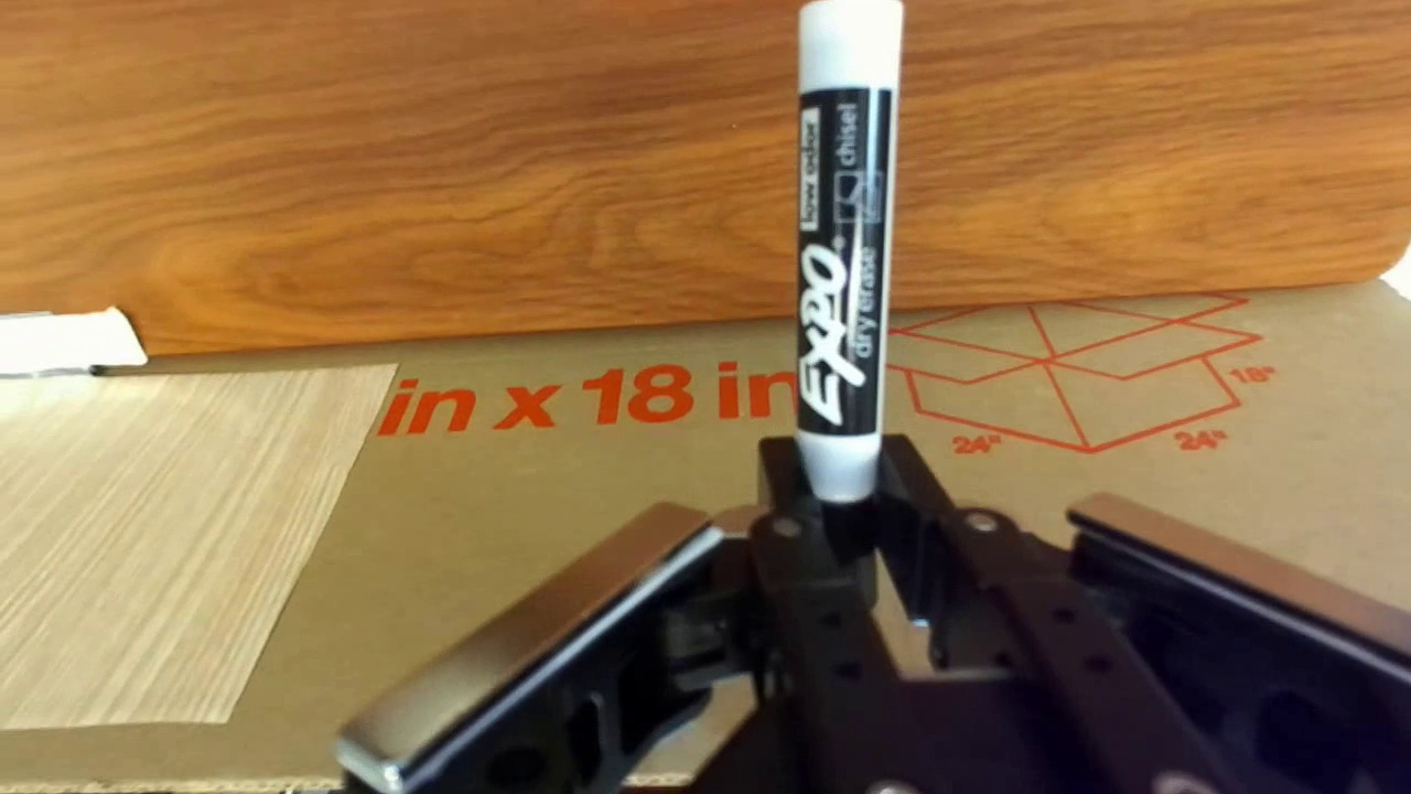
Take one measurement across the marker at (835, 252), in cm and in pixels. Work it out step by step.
Real size ≈ 1.6 cm
Endpoints: (800, 252), (891, 253)
Size in the image = √((891 − 800)² + (253 − 252)²) = 91 px
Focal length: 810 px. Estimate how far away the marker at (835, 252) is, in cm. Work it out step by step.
Distance from the camera = focal length × real size / size in the image = 810 × 1.6 / 91 = 14.2 cm
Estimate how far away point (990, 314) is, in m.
0.297
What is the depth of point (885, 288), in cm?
14.3
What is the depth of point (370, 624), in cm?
22.3
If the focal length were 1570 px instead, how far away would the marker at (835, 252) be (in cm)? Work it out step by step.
Distance from the camera = focal length × real size / size in the image = 1570 × 1.6 / 91 = 27.6 cm
